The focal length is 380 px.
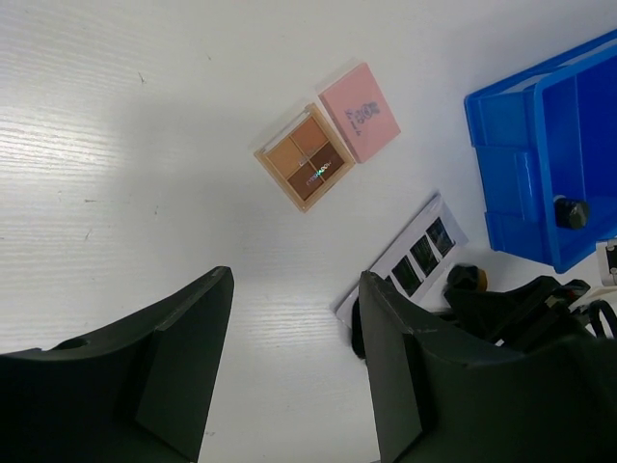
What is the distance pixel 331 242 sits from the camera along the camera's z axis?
36.3 centimetres

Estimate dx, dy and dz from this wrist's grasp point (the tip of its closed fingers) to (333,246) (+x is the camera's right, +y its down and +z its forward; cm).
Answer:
(3.0, -0.6, 21.6)

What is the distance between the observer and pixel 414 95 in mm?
369

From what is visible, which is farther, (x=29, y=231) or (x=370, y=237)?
(x=370, y=237)

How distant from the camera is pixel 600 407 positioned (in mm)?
31

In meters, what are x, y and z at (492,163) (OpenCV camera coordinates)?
(0.197, -0.077, 0.403)

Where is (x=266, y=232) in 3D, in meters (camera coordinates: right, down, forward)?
(-0.037, -0.002, 0.334)

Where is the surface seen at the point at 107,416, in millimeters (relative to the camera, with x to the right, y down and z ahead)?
(-33, 30, 62)

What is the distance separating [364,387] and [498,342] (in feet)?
0.49

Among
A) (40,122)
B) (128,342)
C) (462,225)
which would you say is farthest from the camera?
(462,225)

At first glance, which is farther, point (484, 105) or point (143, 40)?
point (484, 105)

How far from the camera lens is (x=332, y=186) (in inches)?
13.70

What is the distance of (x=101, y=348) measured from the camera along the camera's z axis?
2.81 inches

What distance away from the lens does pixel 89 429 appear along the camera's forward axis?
2.38 inches

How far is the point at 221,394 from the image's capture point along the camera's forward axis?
34.8 cm

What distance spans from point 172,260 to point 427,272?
0.27 m

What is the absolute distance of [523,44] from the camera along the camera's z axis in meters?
0.41

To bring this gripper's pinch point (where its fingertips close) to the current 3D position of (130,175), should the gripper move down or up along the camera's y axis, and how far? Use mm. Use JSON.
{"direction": "up", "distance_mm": 61}

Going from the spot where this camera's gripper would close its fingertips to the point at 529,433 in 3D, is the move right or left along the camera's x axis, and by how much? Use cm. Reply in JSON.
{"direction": "right", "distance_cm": 3.0}

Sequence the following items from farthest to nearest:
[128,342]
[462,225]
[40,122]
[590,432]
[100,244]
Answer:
[462,225], [100,244], [40,122], [128,342], [590,432]

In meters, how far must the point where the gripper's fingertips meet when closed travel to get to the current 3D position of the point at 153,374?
0.08

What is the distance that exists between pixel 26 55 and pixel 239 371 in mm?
291

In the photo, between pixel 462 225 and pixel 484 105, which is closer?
pixel 484 105

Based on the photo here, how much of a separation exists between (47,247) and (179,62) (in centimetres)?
16.5

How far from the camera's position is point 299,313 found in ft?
1.20

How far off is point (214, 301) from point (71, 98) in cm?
21.6

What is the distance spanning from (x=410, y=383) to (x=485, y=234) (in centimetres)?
42.3
